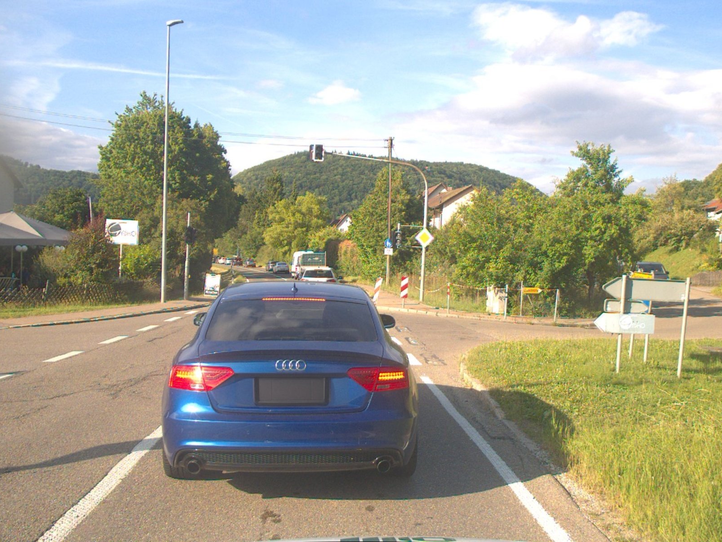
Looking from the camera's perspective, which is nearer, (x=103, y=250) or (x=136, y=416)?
(x=136, y=416)

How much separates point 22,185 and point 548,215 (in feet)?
141

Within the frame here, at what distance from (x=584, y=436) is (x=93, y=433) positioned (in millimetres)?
4465

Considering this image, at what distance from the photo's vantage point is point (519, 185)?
94.0ft

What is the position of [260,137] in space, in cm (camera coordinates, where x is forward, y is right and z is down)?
(4833, -668, -844)

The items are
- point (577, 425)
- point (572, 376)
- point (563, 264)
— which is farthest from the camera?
point (563, 264)

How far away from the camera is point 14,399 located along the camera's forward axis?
28.7 feet

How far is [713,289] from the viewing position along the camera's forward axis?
46.8 m

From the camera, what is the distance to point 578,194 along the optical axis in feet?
92.9

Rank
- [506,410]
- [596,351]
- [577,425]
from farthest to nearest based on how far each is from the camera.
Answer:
[596,351], [506,410], [577,425]

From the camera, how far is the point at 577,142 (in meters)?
28.8

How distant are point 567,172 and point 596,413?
75.7 ft

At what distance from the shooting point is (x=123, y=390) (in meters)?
9.24

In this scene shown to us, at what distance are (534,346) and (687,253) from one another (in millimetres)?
55878

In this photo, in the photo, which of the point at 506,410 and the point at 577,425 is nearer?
the point at 577,425

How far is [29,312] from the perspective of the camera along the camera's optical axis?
865 inches

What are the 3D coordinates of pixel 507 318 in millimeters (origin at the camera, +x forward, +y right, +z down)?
(25315, 5081, 1563)

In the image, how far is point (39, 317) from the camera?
2130 centimetres

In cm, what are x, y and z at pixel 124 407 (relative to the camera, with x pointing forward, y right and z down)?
(806, -261, 144)

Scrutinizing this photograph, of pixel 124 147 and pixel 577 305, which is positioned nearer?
pixel 577 305

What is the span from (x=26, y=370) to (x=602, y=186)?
23210 mm

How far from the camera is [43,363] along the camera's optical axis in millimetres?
12022

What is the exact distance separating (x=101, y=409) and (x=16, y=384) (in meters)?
2.43
